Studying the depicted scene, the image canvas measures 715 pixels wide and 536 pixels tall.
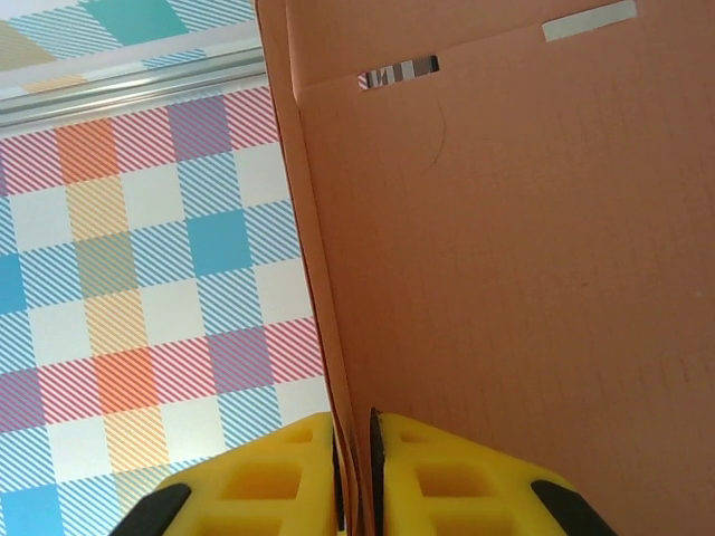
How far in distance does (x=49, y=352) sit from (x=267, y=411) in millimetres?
336

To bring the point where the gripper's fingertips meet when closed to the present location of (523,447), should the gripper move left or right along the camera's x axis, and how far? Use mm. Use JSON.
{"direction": "right", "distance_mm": 42}

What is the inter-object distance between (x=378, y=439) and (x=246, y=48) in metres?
0.653

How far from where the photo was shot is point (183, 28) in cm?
54.3

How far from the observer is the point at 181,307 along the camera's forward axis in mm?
641

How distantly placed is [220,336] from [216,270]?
96mm

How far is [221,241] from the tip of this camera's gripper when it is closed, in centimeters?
58.8

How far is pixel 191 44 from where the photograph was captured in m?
0.577

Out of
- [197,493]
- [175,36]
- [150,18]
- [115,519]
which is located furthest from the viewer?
[115,519]

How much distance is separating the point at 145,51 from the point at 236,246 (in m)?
0.282

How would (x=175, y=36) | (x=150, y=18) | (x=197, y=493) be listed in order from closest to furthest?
(x=197, y=493) → (x=150, y=18) → (x=175, y=36)

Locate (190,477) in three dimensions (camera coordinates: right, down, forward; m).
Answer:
(-0.025, 0.032, 0.067)

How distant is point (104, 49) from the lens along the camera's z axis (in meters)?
0.555

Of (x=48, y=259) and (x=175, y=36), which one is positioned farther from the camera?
(x=48, y=259)

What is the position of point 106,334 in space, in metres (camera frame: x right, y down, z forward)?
(-0.362, 0.096, 0.642)

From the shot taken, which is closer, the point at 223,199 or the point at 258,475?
the point at 258,475

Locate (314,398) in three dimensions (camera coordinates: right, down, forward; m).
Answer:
(-0.055, 0.186, 0.633)

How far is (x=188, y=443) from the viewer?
635 mm

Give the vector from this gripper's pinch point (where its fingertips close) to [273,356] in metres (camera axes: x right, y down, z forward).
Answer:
(-0.116, 0.091, 0.543)

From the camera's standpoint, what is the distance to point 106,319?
643 millimetres

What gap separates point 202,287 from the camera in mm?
641

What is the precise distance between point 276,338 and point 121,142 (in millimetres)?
374

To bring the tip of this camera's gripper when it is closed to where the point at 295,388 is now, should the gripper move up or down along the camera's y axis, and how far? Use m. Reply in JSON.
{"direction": "down", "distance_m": 0.136}

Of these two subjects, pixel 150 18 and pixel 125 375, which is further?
pixel 125 375

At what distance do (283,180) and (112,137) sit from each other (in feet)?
0.871

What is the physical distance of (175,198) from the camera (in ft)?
2.120

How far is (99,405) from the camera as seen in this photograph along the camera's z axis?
639mm
